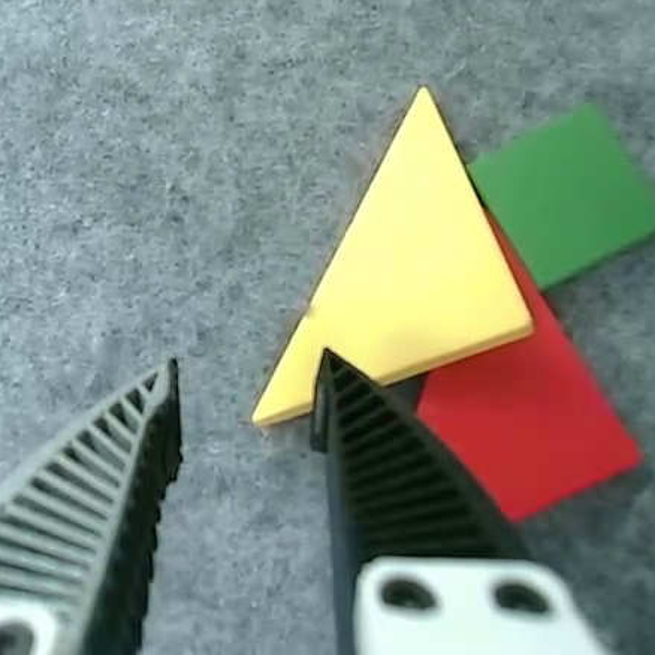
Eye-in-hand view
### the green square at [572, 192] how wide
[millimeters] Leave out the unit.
34

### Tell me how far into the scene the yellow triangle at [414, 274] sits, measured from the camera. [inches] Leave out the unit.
6.2

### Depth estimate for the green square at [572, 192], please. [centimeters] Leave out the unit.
16.2

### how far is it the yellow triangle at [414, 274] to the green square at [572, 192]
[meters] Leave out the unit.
0.043

